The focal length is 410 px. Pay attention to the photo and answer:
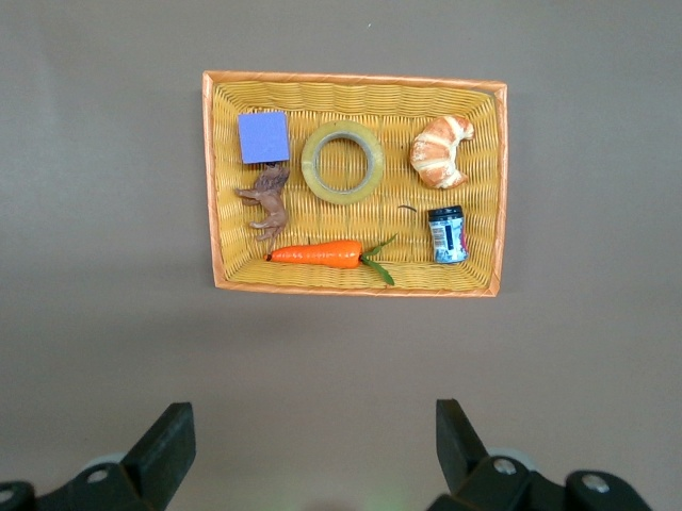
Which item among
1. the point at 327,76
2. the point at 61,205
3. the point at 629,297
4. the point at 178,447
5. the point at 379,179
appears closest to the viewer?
the point at 178,447

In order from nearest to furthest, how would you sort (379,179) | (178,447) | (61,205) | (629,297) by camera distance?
(178,447) → (379,179) → (61,205) → (629,297)

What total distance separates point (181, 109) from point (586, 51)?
58.7 centimetres

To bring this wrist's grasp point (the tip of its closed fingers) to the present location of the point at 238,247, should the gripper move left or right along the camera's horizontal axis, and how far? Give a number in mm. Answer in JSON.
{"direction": "left", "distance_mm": 139}

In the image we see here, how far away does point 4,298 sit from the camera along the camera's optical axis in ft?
2.02

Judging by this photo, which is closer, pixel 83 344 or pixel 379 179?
pixel 379 179

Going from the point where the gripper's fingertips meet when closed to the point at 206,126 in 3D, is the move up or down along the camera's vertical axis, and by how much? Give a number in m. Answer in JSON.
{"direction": "up", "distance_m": 0.226}

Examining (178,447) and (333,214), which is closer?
(178,447)

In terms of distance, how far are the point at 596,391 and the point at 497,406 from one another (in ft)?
0.54

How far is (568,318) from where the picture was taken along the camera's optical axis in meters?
0.64

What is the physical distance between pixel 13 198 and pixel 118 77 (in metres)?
0.24

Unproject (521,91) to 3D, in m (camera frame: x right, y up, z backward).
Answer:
(0.259, 0.241, -0.594)

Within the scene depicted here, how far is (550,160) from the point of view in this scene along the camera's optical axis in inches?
23.96

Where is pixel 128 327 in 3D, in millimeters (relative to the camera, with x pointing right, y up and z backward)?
(-329, -107, -626)

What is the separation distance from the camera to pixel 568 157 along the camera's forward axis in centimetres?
60.8

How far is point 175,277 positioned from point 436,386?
1.438 feet

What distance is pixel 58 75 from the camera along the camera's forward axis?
0.58m

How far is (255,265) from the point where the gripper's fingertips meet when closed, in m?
0.45

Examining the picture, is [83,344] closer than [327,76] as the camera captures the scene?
No

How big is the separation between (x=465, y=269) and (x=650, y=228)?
11.79 inches

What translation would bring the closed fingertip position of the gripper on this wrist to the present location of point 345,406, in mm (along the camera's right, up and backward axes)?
(15, -177, -489)

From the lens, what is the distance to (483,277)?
583 millimetres

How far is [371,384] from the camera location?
649 millimetres

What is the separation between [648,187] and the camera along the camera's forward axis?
24.31 inches

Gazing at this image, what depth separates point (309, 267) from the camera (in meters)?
0.59

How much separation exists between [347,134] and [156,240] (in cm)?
32.2

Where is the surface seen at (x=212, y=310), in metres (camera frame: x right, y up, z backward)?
(-0.199, -0.081, -0.626)
